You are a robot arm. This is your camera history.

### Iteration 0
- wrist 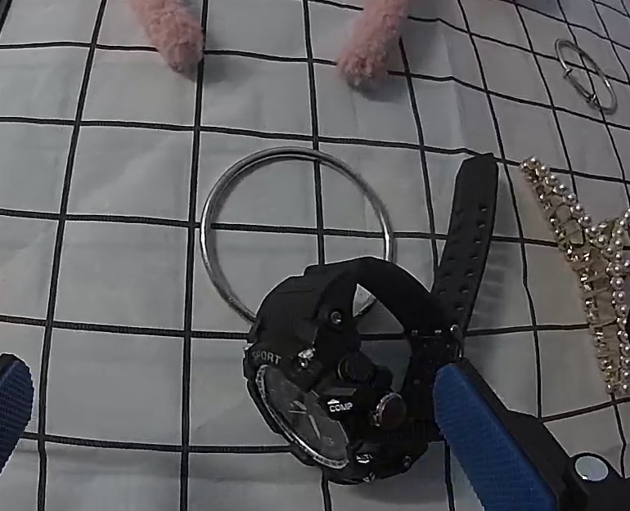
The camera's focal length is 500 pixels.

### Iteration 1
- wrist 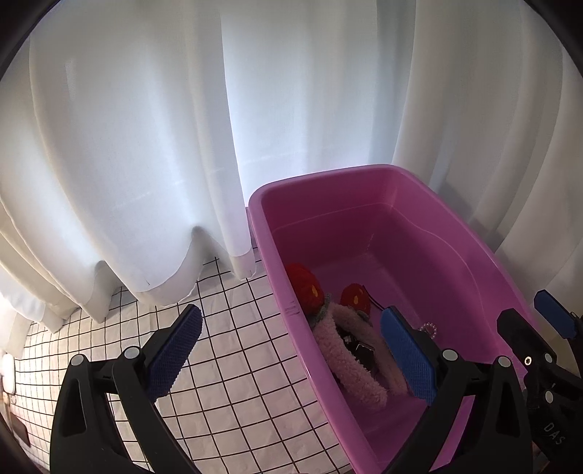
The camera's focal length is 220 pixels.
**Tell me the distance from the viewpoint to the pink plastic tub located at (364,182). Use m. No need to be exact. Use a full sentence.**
The camera sees the pink plastic tub located at (364,182) at a depth of 0.32m.

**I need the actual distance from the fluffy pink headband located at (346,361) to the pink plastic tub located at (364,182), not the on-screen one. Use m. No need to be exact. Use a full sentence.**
From the fluffy pink headband located at (346,361) to the pink plastic tub located at (364,182) it is 0.25m.

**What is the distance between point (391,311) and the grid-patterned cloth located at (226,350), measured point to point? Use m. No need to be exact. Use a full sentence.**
The actual distance between point (391,311) and the grid-patterned cloth located at (226,350) is close to 0.29m.

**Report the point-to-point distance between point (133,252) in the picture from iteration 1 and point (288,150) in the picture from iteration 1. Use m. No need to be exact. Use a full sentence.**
distance from point (133,252) in the picture from iteration 1 to point (288,150) in the picture from iteration 1 is roughly 0.26m

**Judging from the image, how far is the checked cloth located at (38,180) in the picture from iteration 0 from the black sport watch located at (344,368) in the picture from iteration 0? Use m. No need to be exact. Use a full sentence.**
Between the checked cloth located at (38,180) in the picture from iteration 0 and the black sport watch located at (344,368) in the picture from iteration 0, the distance is 0.13m.

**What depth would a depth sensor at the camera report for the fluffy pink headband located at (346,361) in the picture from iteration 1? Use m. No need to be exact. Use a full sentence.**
The estimated depth of the fluffy pink headband located at (346,361) in the picture from iteration 1 from the camera is 0.20m.

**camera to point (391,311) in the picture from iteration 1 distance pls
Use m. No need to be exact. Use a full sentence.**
Point (391,311) in the picture from iteration 1 is at a depth of 0.10m.

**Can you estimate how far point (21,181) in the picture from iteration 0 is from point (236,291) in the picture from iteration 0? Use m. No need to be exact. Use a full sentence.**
Going straight from point (236,291) in the picture from iteration 0 to point (21,181) in the picture from iteration 0 covers 0.09m.

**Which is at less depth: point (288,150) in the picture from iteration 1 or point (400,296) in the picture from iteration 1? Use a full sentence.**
From the camera's viewpoint, the closer of point (288,150) in the picture from iteration 1 and point (400,296) in the picture from iteration 1 is point (288,150) in the picture from iteration 1.

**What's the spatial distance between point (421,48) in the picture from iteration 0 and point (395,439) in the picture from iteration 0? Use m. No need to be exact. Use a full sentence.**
Going straight from point (421,48) in the picture from iteration 0 to point (395,439) in the picture from iteration 0 covers 0.18m.

